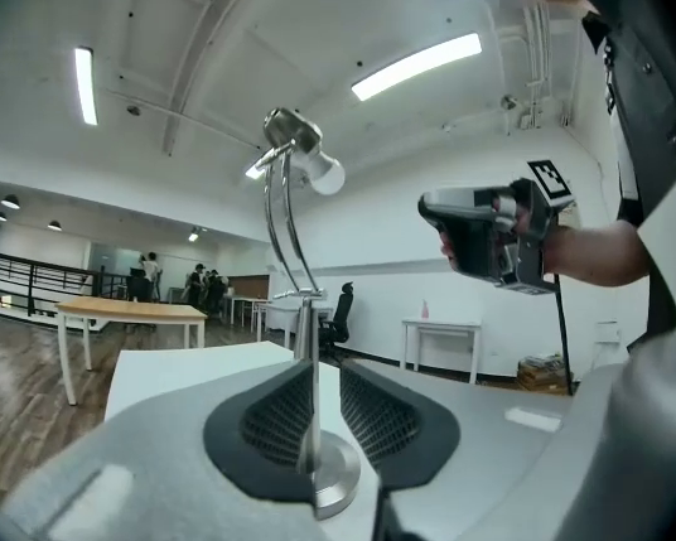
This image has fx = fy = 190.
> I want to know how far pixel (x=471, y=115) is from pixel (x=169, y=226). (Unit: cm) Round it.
From pixel (x=471, y=115) to pixel (x=169, y=226) it is 663cm.
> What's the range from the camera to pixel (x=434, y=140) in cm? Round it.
Seen from the camera, pixel (x=434, y=140) lies at a depth of 217cm.
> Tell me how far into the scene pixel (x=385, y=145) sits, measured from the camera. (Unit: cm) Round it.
From where the picture was taken, pixel (x=385, y=145) is about 247cm away.
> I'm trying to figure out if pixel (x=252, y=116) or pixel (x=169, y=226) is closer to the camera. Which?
Of pixel (x=252, y=116) and pixel (x=169, y=226), the camera is closer to pixel (x=252, y=116).
